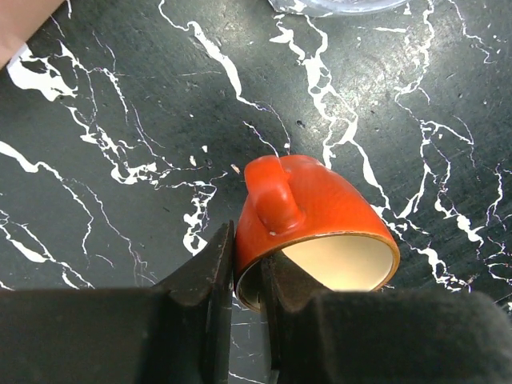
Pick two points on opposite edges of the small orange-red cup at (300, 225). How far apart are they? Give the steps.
Physical span ≈ 5.2 cm
Edge pixels: (235, 238), (375, 212)
Span in pixels = √((375 - 235)² + (238 - 212)²) = 142 px
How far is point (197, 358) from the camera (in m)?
0.061
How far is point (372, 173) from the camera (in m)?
0.214
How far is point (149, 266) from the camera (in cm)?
24.0
